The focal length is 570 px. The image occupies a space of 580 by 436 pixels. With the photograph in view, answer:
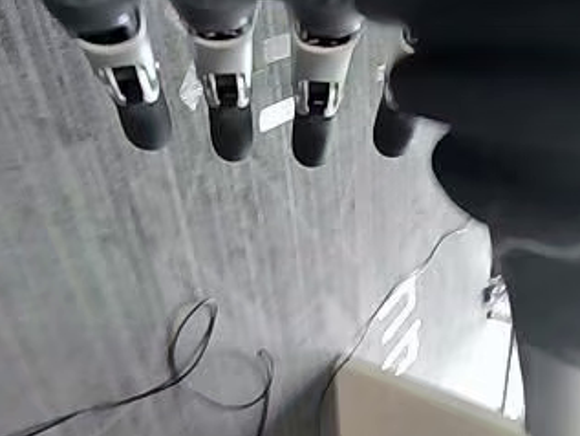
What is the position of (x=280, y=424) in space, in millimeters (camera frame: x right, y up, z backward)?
(-23, -497, -1334)

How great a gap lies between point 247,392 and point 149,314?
0.372 meters

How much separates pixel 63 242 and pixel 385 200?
965 millimetres

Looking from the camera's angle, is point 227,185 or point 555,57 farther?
point 227,185

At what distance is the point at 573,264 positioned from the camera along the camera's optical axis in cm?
5.9

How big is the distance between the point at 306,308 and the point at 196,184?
498 millimetres

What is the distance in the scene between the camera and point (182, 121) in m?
0.909

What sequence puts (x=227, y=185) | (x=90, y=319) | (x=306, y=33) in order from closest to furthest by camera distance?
(x=306, y=33) < (x=90, y=319) < (x=227, y=185)

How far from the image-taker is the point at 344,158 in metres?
1.332

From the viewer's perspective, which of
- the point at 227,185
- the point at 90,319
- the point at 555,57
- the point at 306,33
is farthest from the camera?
the point at 227,185

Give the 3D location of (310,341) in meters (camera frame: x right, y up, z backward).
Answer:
(0.049, -0.305, -1.373)

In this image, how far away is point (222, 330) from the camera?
42.58 inches

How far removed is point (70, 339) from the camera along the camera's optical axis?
2.656 feet

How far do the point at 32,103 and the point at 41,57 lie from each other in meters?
0.055

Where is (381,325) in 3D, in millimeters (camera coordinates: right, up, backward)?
(278, -327, -1689)

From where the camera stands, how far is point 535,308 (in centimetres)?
6.5

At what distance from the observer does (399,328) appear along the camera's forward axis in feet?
5.996

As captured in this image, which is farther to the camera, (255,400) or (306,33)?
(255,400)

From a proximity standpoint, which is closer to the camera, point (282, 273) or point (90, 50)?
point (90, 50)

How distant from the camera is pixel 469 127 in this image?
6.2 centimetres

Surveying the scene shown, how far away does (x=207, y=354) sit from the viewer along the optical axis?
106.4 centimetres
